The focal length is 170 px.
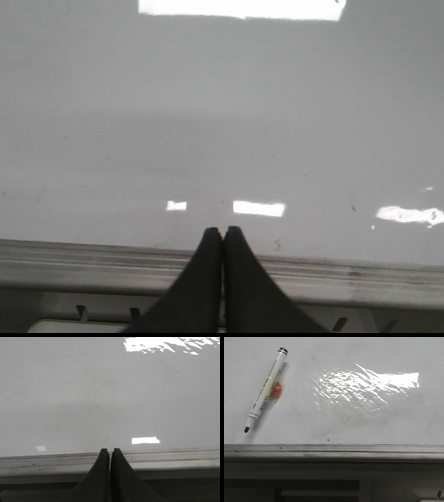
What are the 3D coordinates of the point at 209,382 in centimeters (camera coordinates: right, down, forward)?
(10.2, -3.1, 17.6)

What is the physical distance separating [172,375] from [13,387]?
0.176 meters

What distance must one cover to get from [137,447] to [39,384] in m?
0.128

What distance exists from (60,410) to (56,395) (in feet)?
0.055

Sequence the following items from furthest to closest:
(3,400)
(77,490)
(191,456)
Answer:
(3,400) > (191,456) > (77,490)

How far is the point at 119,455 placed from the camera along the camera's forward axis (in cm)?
10.0

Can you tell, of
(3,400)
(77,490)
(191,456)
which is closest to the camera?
(77,490)

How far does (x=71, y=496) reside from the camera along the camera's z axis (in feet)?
0.211

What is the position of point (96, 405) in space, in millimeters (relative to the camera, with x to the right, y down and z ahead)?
(-15, -8, 184)

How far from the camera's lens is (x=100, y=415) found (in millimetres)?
183

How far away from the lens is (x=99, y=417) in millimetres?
183

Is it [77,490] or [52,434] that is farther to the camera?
[52,434]

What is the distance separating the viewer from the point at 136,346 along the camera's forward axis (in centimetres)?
18.6

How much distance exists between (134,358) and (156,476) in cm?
12.6

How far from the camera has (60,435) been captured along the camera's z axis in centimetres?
18.4

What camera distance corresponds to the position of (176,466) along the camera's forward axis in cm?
17.0

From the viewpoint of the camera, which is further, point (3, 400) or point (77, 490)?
point (3, 400)

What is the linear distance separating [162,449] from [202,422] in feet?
0.159

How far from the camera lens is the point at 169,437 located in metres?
0.175

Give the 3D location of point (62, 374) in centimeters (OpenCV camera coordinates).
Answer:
(-5.3, -4.3, 19.0)

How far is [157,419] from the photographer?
178 millimetres

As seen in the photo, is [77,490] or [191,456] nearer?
[77,490]
